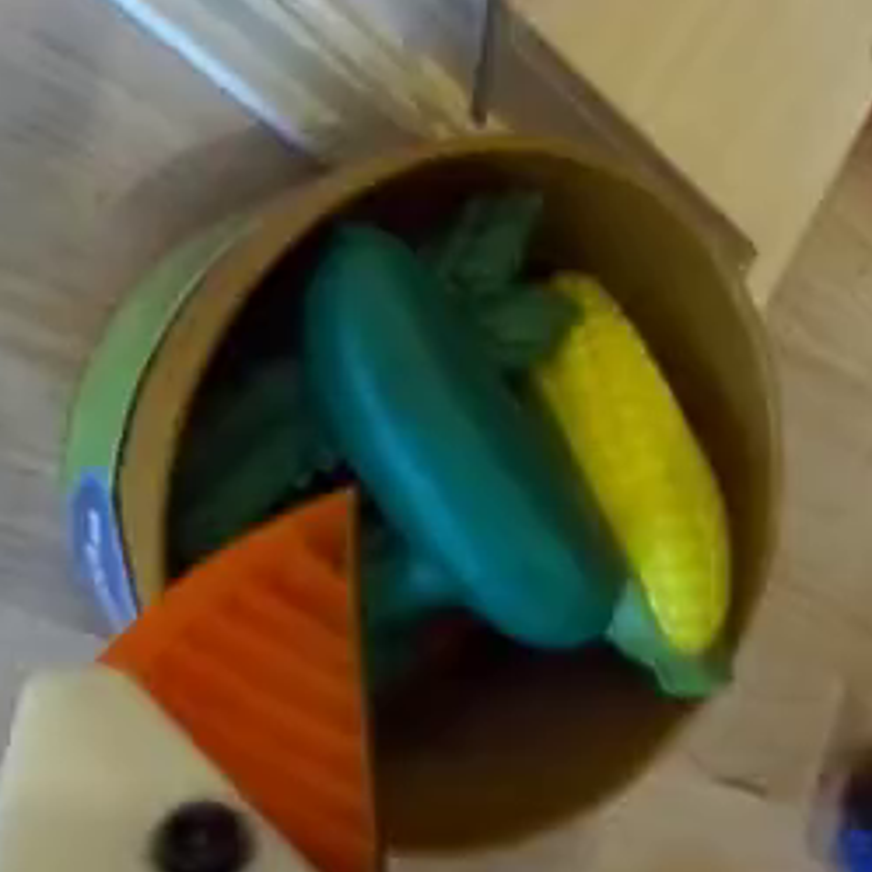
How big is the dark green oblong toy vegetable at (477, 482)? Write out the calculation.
Physical span: about 8.9 cm
Edges: (317, 267), (593, 638)
Span in the image = sqrt((593 - 317)^2 + (638 - 267)^2) = 462 px
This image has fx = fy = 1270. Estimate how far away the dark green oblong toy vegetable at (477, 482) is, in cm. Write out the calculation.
Distance from the camera = focal length * physical span / span in the image = 1270 * 8.9 / 462 = 24.5 cm
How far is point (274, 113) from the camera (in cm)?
31.6
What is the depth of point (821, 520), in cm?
41.9
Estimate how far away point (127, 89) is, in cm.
29.8
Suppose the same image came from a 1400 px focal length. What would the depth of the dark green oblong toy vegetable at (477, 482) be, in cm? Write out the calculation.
Distance from the camera = focal length * physical span / span in the image = 1400 * 8.9 / 462 = 27.0 cm
